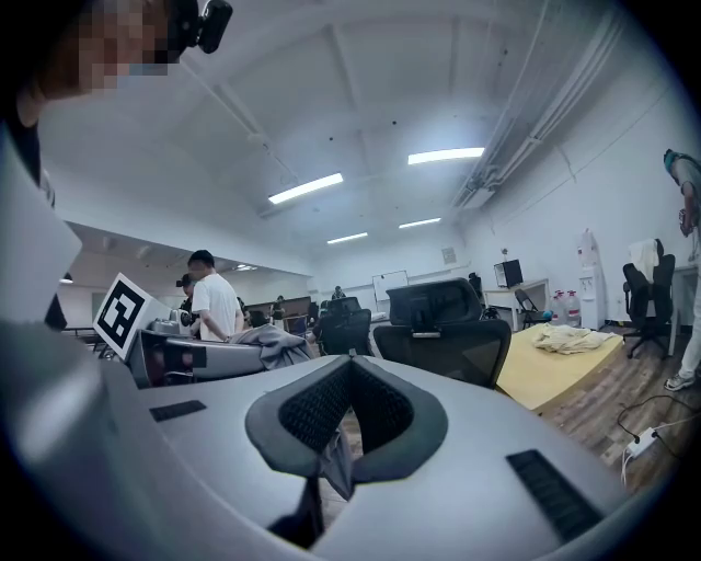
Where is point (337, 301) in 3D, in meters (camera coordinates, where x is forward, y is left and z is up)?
(1.601, 0.142, -0.247)

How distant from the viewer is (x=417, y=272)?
5.13m

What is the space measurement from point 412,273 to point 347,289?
218.2 cm

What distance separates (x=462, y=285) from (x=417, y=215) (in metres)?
4.98

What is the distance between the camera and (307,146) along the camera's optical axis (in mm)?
2328

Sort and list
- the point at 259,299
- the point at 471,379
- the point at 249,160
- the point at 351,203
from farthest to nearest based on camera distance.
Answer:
the point at 259,299 > the point at 351,203 > the point at 249,160 > the point at 471,379

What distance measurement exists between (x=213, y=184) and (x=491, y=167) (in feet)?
17.40

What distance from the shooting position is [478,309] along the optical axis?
470 mm

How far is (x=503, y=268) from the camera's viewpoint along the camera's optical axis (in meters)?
2.31

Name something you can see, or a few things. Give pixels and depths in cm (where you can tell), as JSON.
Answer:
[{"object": "garment", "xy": [269, 344]}, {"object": "chair", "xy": [444, 329], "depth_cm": 48.8}]

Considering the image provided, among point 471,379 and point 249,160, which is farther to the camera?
point 249,160

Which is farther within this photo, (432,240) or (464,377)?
(432,240)

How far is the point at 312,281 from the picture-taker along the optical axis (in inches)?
221.34

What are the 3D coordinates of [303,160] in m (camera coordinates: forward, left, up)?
(2.608, 0.887, 2.123)

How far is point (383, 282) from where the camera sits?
5335 mm

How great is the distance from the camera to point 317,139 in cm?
223.9

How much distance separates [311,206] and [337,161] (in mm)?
1429

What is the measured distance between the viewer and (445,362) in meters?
0.51
